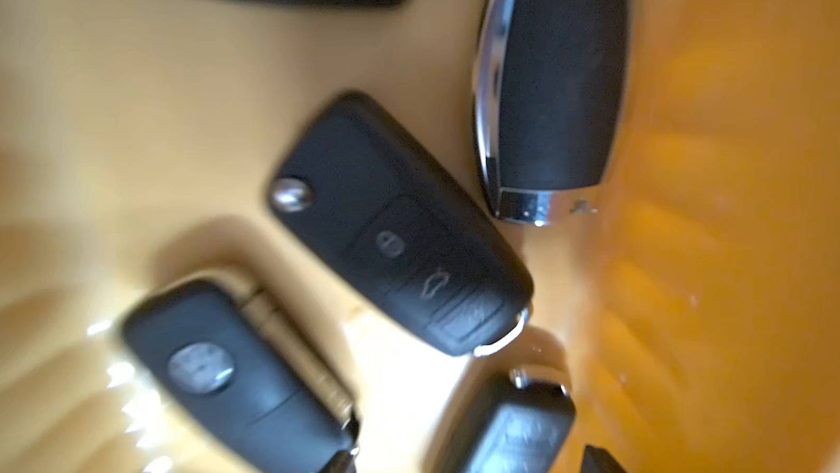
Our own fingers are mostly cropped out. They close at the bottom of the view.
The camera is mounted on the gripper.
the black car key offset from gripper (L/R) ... Right: 0.01 m.
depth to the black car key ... 0.12 m.
